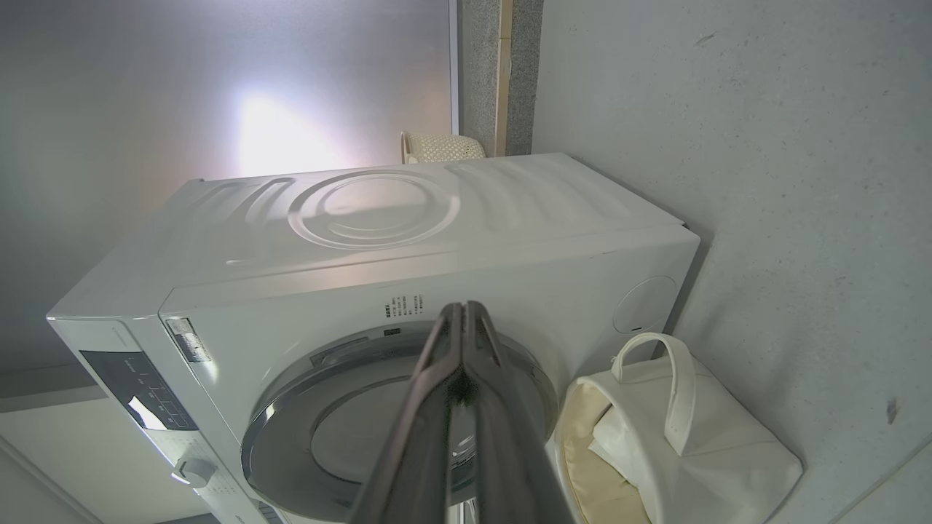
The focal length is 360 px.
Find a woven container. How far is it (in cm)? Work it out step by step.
Location: (440, 147)
Opposite edges: (401, 147), (483, 147)
Size in pixels = 483 - 401 = 82 px
True size ~ 21.6 cm
Distance = focal length * true size / size in pixels = 360 * 21.6 / 82 = 94.8 cm
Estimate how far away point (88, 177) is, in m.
1.006
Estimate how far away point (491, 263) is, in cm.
43.0
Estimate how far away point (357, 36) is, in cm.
101.2
